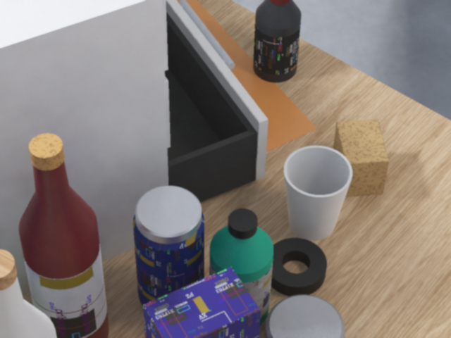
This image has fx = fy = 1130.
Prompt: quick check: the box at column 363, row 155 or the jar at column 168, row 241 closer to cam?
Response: The jar

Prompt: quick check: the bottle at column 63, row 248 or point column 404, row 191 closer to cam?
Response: The bottle at column 63, row 248

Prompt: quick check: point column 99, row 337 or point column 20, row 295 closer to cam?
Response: Point column 20, row 295

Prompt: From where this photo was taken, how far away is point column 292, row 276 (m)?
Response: 1.27 m

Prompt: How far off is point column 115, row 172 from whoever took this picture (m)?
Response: 1.20 m

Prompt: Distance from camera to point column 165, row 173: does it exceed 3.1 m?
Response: No

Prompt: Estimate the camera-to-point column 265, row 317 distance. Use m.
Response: 1.25 m

